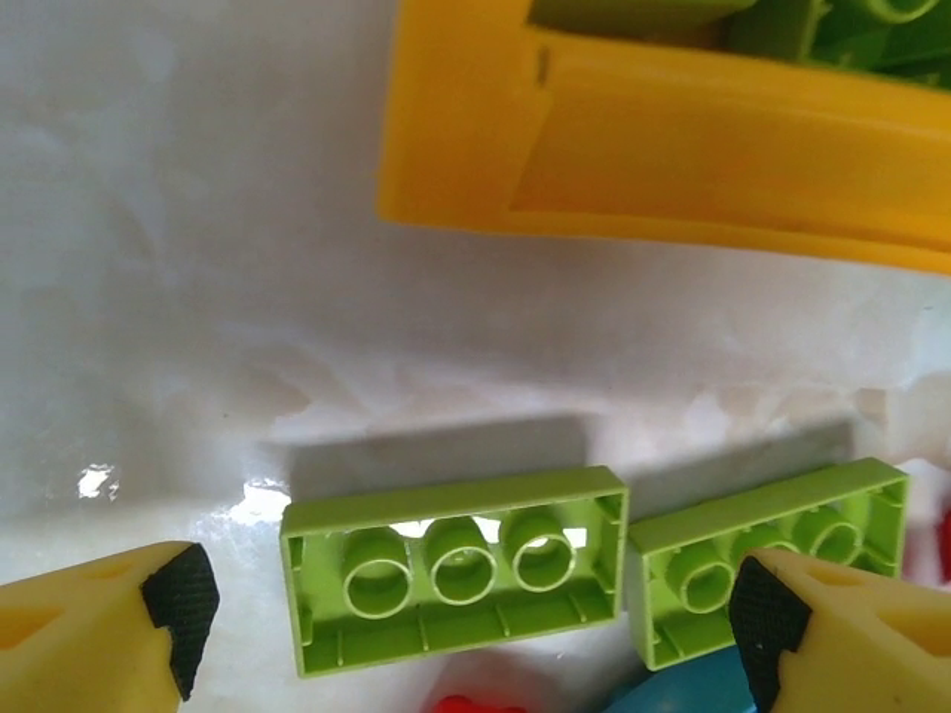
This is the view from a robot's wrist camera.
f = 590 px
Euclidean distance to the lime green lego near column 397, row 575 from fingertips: 2 centimetres
